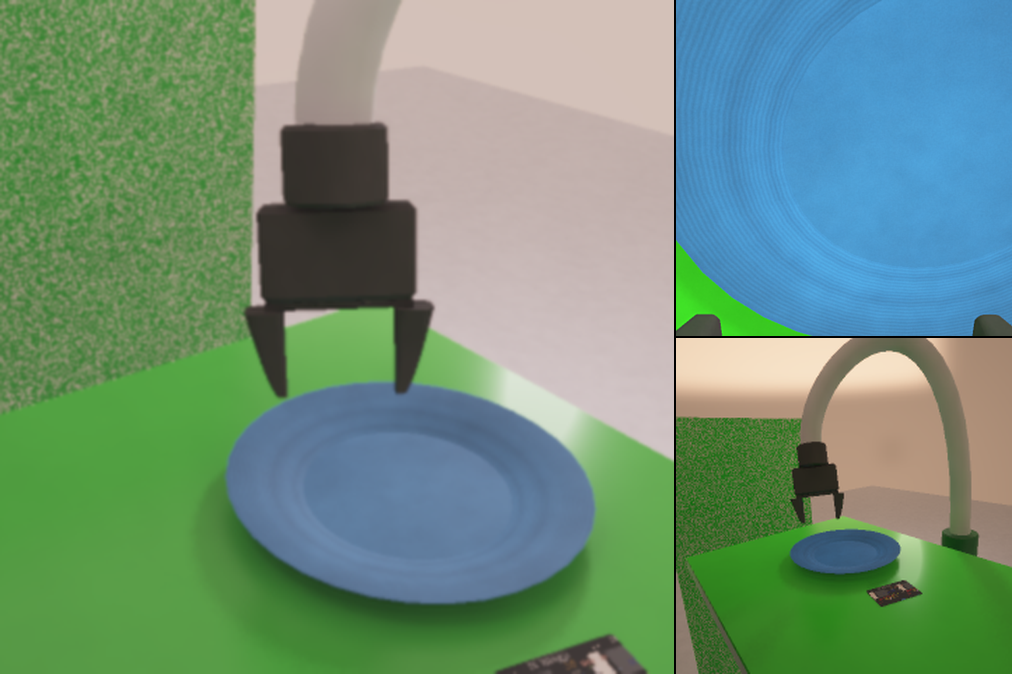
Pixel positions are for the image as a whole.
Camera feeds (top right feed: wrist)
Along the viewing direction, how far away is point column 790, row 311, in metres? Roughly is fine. Approx. 0.21 metres.
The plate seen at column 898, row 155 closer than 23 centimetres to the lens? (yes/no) Yes.
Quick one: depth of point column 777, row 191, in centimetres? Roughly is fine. Approx. 18 centimetres.
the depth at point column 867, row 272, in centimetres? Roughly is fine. Approx. 22 centimetres.
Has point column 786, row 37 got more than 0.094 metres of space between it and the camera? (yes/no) Yes.
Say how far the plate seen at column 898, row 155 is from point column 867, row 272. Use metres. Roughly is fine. Approx. 0.08 metres.
